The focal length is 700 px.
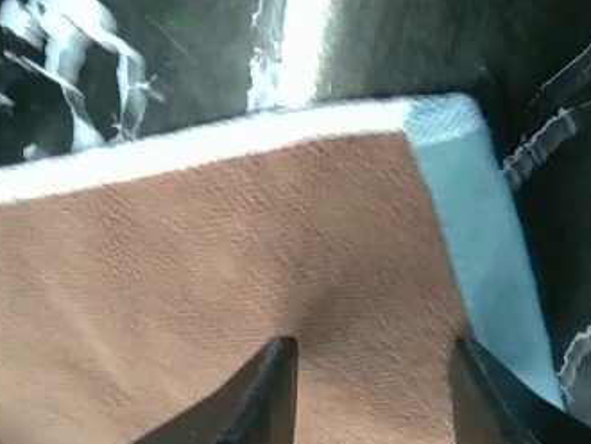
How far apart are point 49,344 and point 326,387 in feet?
0.25

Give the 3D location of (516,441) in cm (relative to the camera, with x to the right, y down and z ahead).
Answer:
(2.8, 2.8, 8.6)

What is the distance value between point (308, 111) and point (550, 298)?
60mm

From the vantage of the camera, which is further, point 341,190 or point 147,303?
point 147,303

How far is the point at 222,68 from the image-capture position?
0.463 ft

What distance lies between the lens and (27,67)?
0.523ft

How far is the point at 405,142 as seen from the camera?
0.13 m

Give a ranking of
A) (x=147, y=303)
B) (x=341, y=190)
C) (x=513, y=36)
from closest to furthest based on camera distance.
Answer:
(x=513, y=36), (x=341, y=190), (x=147, y=303)

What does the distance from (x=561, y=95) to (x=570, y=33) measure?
0.035ft

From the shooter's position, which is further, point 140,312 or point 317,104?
point 140,312

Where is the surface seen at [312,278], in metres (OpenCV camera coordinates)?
(0.004, 0.012, 0.149)

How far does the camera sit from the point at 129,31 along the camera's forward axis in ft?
0.48

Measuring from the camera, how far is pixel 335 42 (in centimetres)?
13.0

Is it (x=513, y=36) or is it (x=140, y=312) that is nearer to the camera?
(x=513, y=36)

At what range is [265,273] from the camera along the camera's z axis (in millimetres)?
153

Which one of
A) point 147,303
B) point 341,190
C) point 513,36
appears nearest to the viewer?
point 513,36

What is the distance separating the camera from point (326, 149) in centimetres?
13.5

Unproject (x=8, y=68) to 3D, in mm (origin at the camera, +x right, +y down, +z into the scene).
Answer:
(-61, -33, 161)

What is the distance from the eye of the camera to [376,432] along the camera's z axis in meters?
0.16

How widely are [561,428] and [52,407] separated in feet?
0.50

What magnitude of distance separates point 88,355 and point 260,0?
3.99 inches

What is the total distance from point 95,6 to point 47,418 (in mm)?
117

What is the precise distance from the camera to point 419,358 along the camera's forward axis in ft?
0.48
